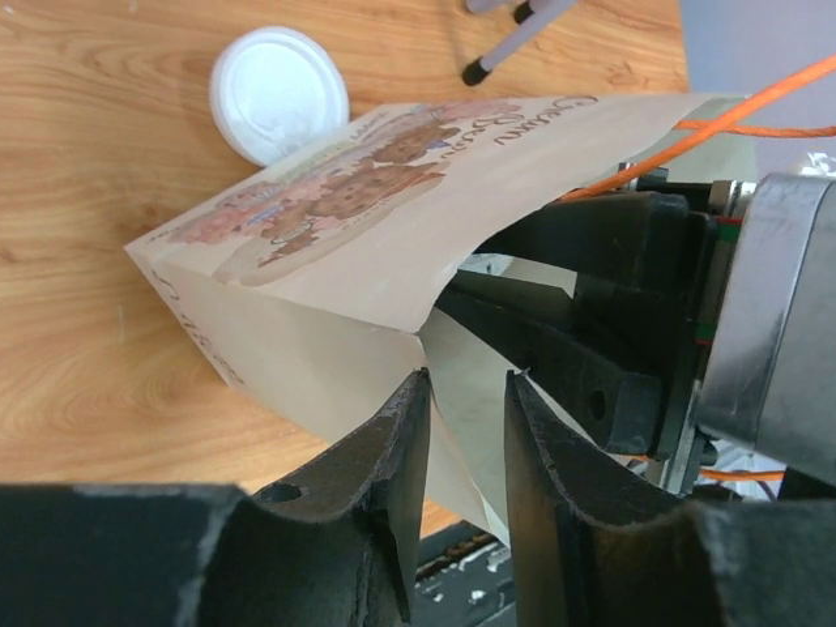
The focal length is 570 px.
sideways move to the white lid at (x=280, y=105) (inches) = left 5
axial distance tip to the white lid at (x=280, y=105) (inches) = 11
